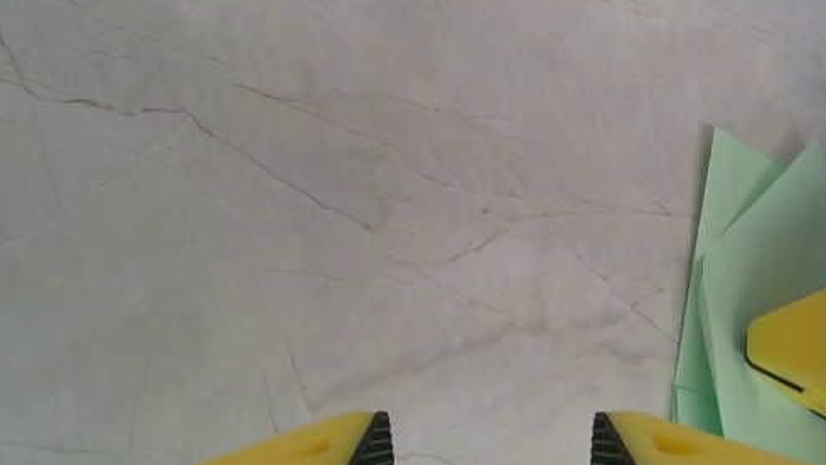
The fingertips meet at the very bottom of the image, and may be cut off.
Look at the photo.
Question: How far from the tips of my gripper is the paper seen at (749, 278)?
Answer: The separation between the fingertips and the paper seen at (749, 278) measures 0.195 m.

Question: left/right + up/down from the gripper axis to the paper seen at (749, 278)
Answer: To center the paper seen at (749, 278) on the tool axis, the gripper moves 0.103 m to the right and 0.070 m down.

